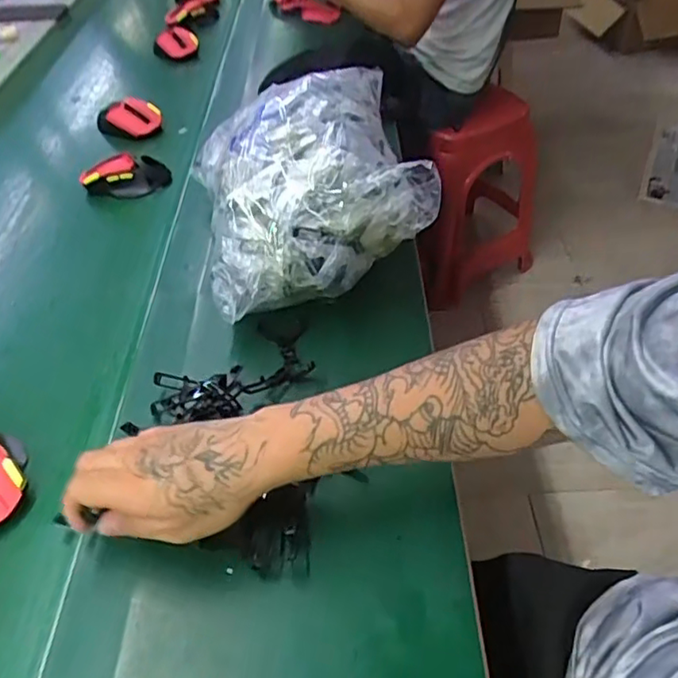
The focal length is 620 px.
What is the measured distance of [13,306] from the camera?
0.662m

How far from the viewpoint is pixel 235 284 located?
22.76 inches

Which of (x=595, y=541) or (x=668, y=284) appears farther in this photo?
(x=595, y=541)

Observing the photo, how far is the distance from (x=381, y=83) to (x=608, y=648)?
62.9cm

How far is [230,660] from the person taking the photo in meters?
0.423

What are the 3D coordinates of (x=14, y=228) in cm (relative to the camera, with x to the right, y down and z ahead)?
(-38.9, -13.3, 73.9)

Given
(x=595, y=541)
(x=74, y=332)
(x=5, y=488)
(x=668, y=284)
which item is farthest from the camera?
(x=595, y=541)

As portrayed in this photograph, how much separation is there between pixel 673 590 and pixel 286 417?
34.1cm

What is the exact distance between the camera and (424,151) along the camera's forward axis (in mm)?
1299

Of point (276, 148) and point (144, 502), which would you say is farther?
point (276, 148)

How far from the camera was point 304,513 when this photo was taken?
1.612 ft

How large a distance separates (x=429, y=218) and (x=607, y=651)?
1.268ft

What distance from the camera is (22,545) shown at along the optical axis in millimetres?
487

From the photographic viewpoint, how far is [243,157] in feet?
1.964

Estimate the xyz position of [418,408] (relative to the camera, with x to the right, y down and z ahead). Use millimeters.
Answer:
(55, 48, 421)

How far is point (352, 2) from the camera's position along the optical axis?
1.048 meters

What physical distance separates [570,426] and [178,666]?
31.0 cm

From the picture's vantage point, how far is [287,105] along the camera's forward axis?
24.41 inches

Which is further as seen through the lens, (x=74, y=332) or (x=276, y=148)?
(x=74, y=332)

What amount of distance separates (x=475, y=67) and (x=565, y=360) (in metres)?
0.944

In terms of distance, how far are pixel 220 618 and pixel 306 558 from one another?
0.074 meters

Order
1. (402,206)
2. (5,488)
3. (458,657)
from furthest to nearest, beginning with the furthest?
(402,206) > (5,488) > (458,657)

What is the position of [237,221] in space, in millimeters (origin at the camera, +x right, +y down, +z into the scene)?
(-93, -109, 567)
